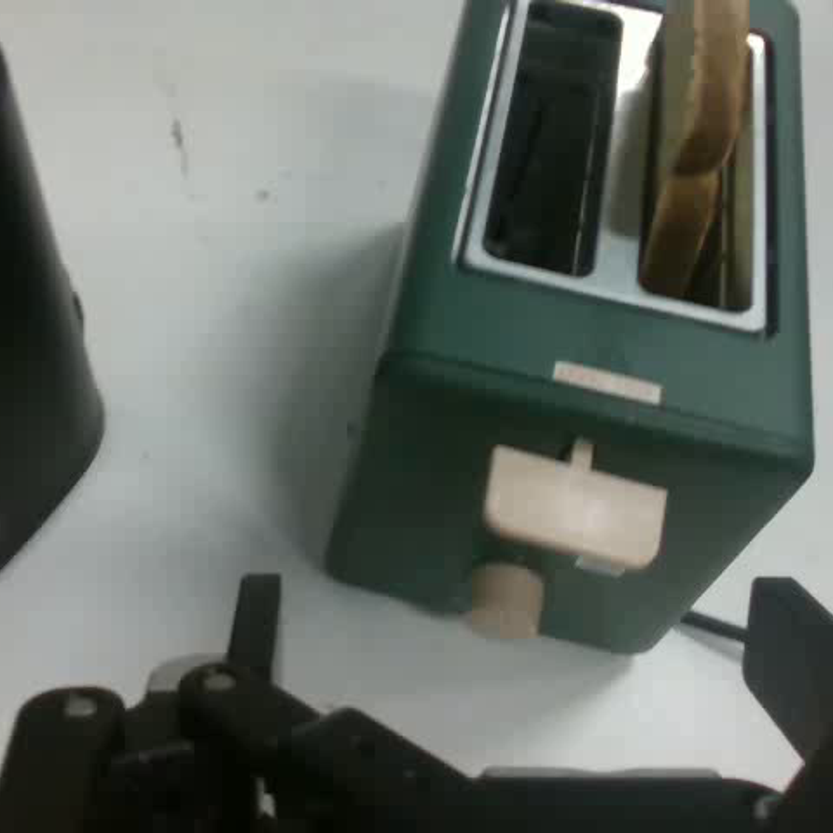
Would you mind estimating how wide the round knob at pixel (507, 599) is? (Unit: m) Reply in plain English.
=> The round knob at pixel (507, 599) has a width of 0.025 m.
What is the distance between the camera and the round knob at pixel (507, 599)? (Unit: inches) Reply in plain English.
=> Looking through the camera, the round knob at pixel (507, 599) is about 14.5 in away.
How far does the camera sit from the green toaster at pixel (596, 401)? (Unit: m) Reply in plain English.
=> Along the camera's viewing axis, the green toaster at pixel (596, 401) is 0.297 m out.
